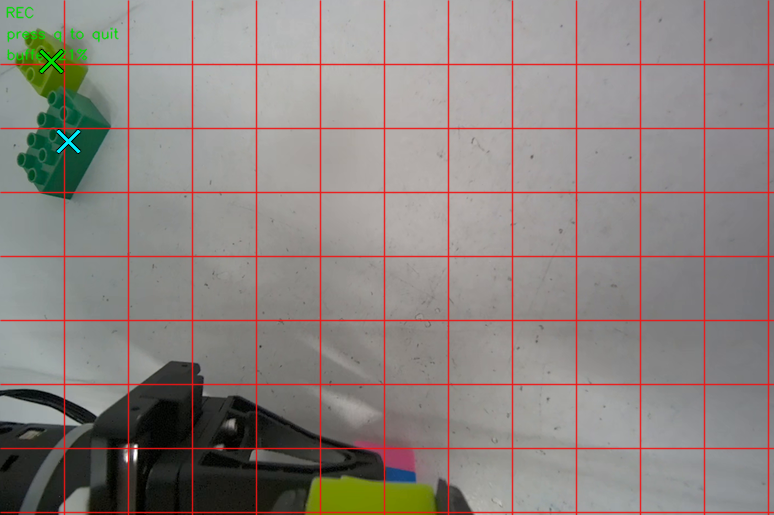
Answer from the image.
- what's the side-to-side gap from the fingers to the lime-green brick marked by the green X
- 220 millimeters left.
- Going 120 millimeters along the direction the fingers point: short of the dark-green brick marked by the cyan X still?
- Yes.
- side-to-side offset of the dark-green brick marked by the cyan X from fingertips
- 204 millimeters left.
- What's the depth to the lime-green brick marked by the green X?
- About 253 millimeters.
